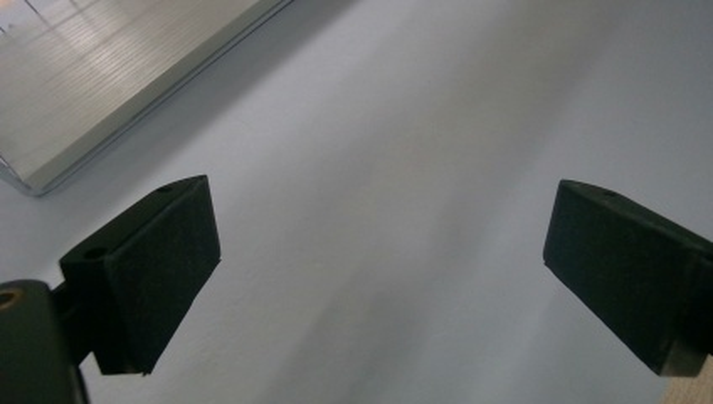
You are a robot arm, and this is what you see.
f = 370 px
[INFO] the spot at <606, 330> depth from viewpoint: 12.9cm
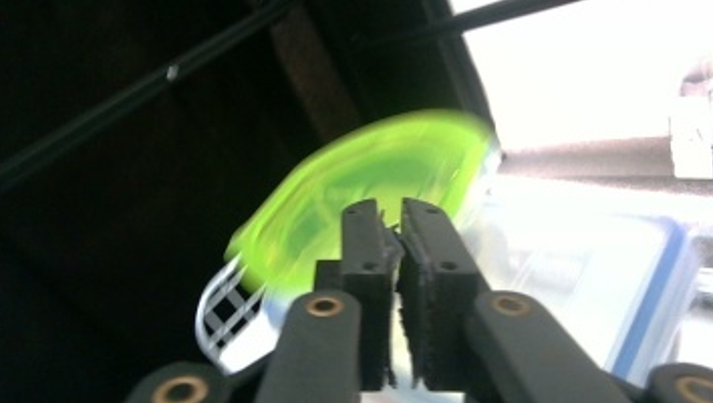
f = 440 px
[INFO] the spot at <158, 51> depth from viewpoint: 129.2cm
